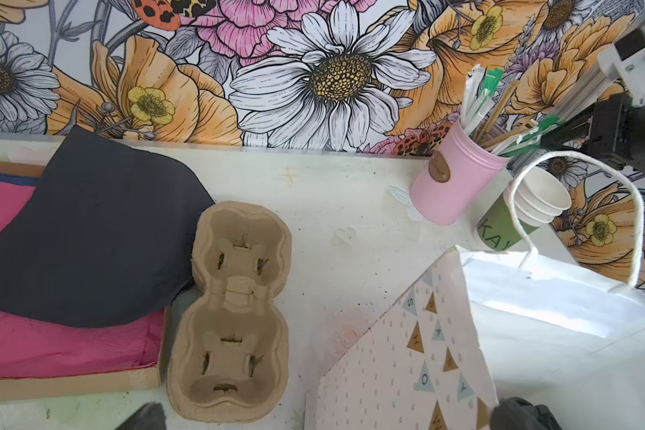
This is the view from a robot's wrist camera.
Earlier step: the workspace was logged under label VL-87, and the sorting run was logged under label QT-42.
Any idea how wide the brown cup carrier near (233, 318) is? Around 9.3 cm across.
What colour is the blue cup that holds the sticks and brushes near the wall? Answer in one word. Pink
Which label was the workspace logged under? VL-87
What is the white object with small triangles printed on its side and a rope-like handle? It is a paper gift bag.
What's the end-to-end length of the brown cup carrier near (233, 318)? Looks like 21.6 cm.
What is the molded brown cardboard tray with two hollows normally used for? Carrying takeaway drinks
